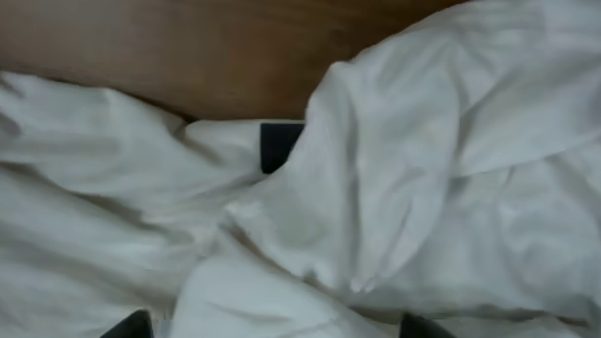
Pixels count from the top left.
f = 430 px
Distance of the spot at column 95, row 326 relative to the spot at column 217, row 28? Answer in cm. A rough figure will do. Looks like 17 centimeters.
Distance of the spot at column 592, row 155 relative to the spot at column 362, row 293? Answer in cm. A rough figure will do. Looks like 11 centimeters.
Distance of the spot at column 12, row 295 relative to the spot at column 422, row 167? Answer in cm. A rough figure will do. Looks like 22 centimeters.
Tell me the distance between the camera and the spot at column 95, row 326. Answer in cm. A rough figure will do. Around 23 centimeters.
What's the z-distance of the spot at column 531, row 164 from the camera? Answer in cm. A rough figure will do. Maybe 18 centimeters.
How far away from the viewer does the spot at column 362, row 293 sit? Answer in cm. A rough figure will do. Its depth is about 20 centimeters.
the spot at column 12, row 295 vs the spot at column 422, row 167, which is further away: The spot at column 12, row 295 is the more distant one.
